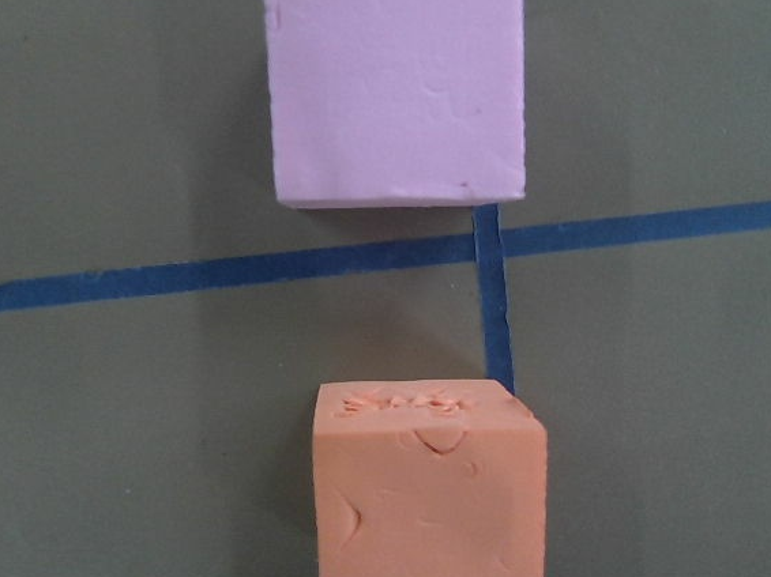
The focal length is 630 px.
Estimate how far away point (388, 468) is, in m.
0.16
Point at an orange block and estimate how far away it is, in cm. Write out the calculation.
Location: (428, 498)
Opposite edges: (315, 492), (545, 492)
Size in the image = 545 - 315 = 230 px
True size ≈ 5.8 cm
Distance = focal length × true size / size in the image = 630 × 5.8 / 230 = 15.9 cm
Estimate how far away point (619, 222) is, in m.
0.22
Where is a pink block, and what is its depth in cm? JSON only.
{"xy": [390, 75], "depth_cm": 15.1}
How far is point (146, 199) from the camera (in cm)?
20.5
